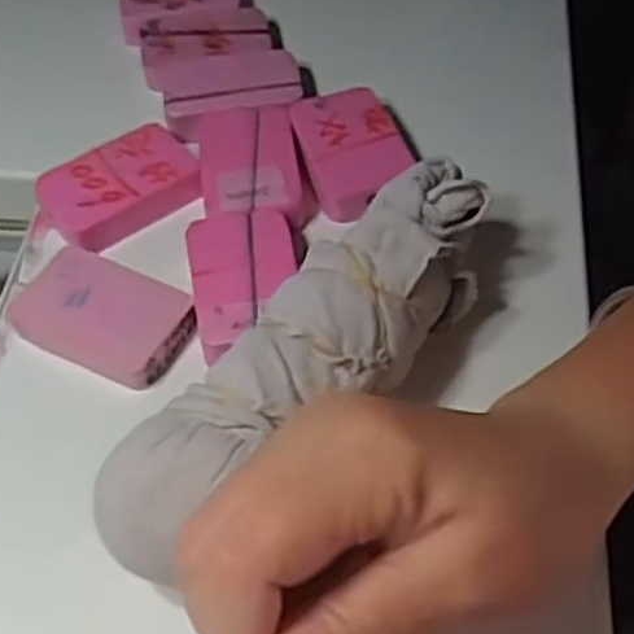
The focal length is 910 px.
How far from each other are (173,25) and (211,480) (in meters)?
0.307

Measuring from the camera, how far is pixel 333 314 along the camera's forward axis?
12.79 inches

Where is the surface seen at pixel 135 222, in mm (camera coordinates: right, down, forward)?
(-86, -44, 428)

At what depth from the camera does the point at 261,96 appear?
465mm

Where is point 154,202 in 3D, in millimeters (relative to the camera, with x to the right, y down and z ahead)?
(-76, -53, 427)

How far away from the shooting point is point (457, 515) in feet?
0.696

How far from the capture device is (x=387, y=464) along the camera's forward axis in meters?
0.208

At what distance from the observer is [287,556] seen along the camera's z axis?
0.657 ft

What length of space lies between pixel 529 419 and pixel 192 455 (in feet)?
0.356

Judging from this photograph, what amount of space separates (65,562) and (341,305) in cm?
54.9

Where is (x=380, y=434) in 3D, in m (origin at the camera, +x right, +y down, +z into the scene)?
(0.015, 0.028, 0.210)

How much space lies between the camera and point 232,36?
0.499 m

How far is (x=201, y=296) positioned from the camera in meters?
0.386

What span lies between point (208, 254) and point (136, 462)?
12.8cm

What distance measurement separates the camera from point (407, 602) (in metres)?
0.208

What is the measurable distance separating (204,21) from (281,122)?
95 millimetres

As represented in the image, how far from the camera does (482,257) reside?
16.47 inches
